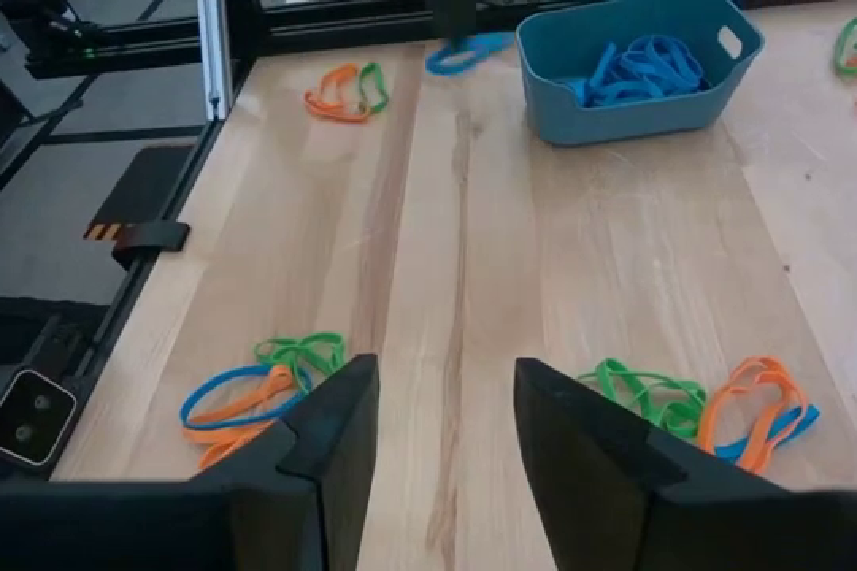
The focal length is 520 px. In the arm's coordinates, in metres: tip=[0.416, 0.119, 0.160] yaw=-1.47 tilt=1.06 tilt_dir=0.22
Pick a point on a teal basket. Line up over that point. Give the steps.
Teal basket: at (564, 37)
Going straight down, the gripper lands at: (497, 553)
Error right in the image ≈ 0.096 m
Error up in the image ≈ 0.359 m
Image right, in the arm's axes = (cos(yaw), sin(yaw)) = (cos(-1.47), sin(-1.47)) = (0.101, -0.995)
Image up, in the arm's axes = (-sin(yaw), cos(yaw)) = (0.995, 0.101)
Move = error right × image right + error up × image up = 0.096 × (0.101, -0.995) + 0.359 × (0.995, 0.101) = (0.367, -0.059) m
Goal = tip + move = (0.416, 0.119) + (0.367, -0.059) = (0.783, 0.060) m
Distance to move = √(0.367² + (-0.059)²) = 0.372 m
Already lined up (within 0.02 m)? 0.372 ≥ 0.02, so no
